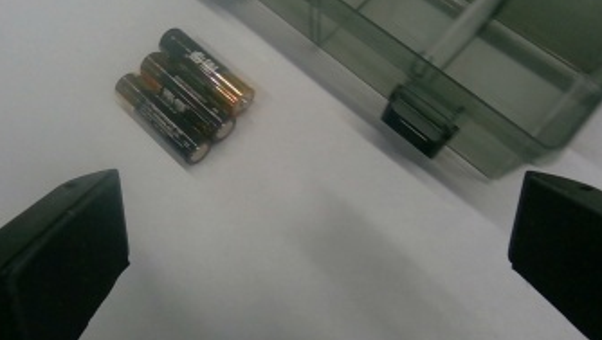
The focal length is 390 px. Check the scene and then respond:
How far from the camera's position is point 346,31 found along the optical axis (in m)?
0.148

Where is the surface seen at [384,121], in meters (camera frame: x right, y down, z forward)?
(0.034, -0.020, 0.163)

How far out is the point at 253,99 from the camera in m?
0.176

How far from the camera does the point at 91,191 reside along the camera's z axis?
7.6 centimetres

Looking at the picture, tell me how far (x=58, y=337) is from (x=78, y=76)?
0.506ft

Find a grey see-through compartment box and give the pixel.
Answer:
[474, 49]

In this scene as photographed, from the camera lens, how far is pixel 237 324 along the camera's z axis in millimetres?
149

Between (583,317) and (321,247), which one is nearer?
(583,317)

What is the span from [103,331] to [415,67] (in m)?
0.153

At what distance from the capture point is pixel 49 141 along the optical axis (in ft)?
0.567

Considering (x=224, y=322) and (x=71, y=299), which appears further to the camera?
(x=224, y=322)

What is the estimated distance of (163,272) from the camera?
0.156 meters

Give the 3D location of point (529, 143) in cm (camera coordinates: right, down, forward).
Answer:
(7.0, -0.8, 12.4)

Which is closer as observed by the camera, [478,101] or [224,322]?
[478,101]

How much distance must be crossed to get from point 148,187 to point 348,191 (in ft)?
0.280

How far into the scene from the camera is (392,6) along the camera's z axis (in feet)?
0.608

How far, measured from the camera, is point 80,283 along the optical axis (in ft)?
0.229

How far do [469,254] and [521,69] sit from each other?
8.5cm
